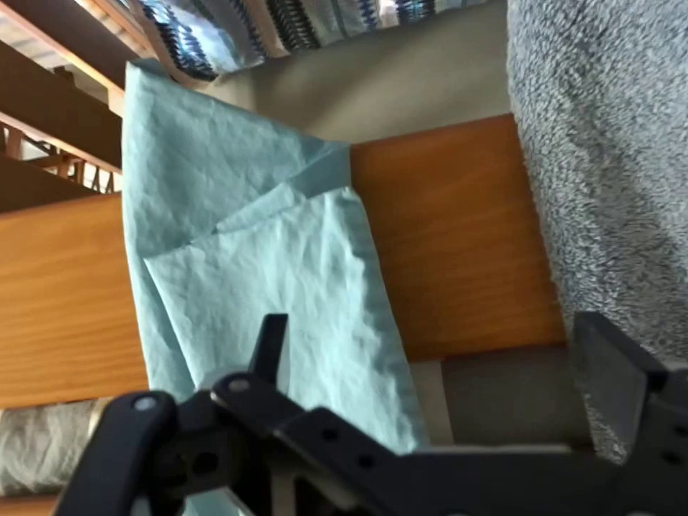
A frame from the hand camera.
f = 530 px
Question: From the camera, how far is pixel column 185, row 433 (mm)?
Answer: Approx. 108 mm

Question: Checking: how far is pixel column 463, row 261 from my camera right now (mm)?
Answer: Approx. 298 mm

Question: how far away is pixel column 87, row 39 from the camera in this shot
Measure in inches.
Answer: Approx. 44.9 in

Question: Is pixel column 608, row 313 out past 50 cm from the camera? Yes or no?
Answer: No

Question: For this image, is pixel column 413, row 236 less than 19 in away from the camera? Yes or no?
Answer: Yes

